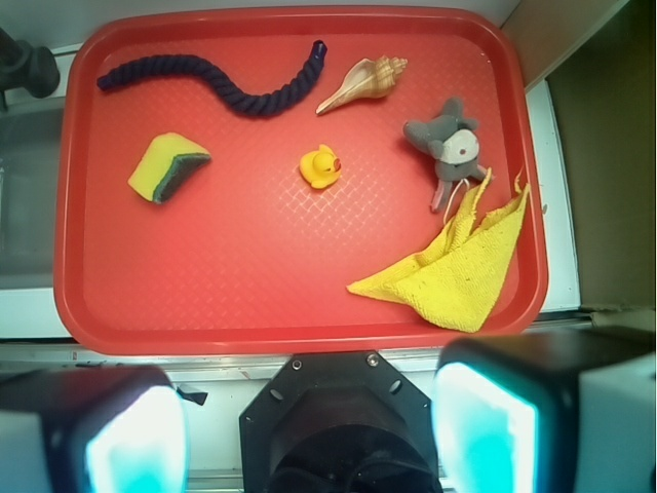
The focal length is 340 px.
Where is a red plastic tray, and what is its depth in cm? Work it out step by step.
Location: (258, 307)
Opposite edges: (58, 188), (535, 171)
Size in pixels = √((535 − 58)² + (188 − 171)²) = 477 px
Physical size ≈ 40.4 cm
Distance = focal length × physical size / size in pixels = 340 × 40.4 / 477 = 28.8 cm
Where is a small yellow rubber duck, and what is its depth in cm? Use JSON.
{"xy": [319, 166], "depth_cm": 27.3}
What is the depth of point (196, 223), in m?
0.282
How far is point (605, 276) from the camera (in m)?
0.273
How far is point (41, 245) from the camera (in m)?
0.287
